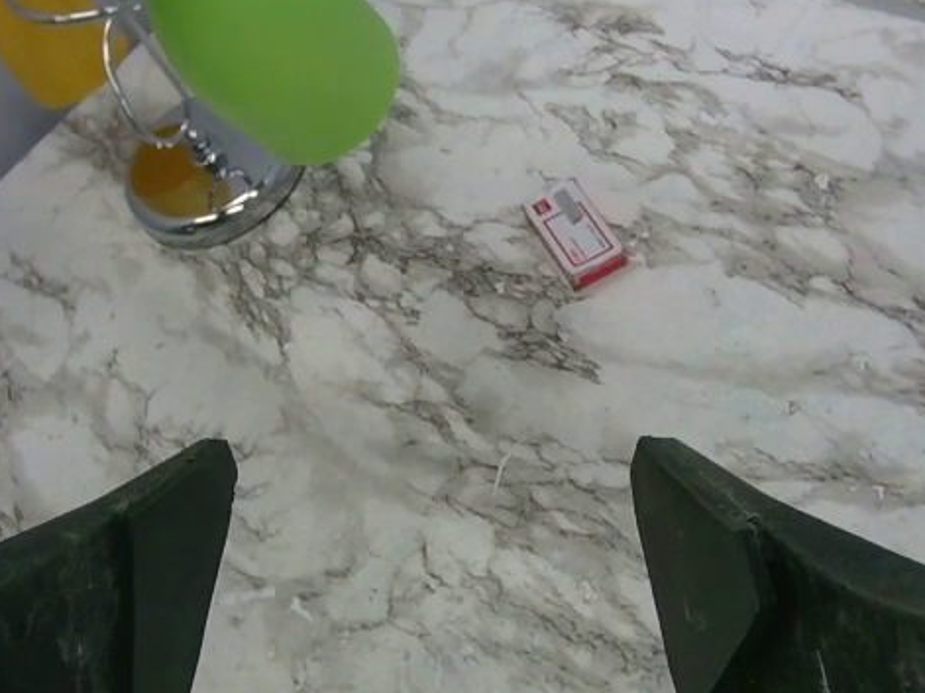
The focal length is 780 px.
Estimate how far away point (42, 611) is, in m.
0.081
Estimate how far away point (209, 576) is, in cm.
13.4
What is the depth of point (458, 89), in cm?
57.5
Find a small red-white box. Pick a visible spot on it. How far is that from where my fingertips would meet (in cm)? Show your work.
Where the fingertips would meet: at (431, 452), depth: about 14.9 cm
Small red-white box: at (588, 254), depth: about 46.3 cm
Forward = object depth - fingertip depth = 46.3 - 14.9 = 31.4 cm
Right of the fingertips: about 7.9 cm
Down from the fingertips: about -8.0 cm
Distance = sqrt(forward^2 + right^2 + down^2) = sqrt(31.4^2 + 7.9^2 + (-8.0)^2) = 33.4 cm
